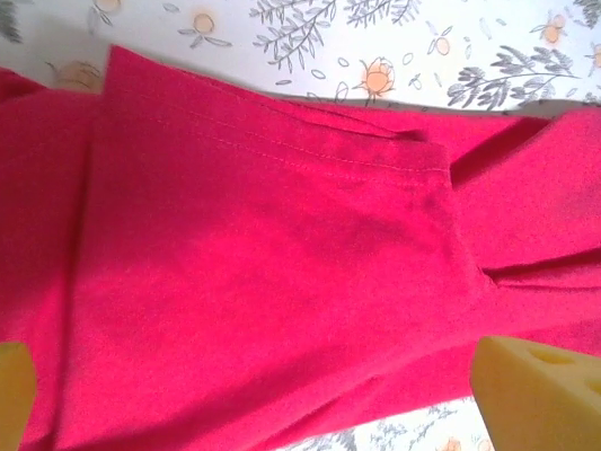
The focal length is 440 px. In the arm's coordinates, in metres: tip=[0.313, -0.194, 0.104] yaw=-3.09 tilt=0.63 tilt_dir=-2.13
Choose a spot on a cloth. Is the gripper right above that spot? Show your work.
Cloth: at (233, 272)
Where the gripper would land: (183, 309)
Gap right in the picture: about 0.020 m
Gap up in the picture: about 0.011 m
Picture right, in the arm's axes = (cos(yaw), sin(yaw)) = (cos(-3.09), sin(-3.09)) = (-0.999, -0.052)
Picture up, in the arm's axes = (-sin(yaw), cos(yaw)) = (0.052, -0.999)
Move = gap right * picture right + gap up * picture up = 0.020 * (-0.999, -0.052) + 0.011 * (0.052, -0.999) = (-0.019, -0.012) m
New position = tip + move = (0.313, -0.194) + (-0.019, -0.012) = (0.294, -0.206) m
Length of the move = sqrt((-0.019)^2 + (-0.012)^2) = 0.022 m
Lined up (within 0.02 m)? 0.022 >= 0.02, so no
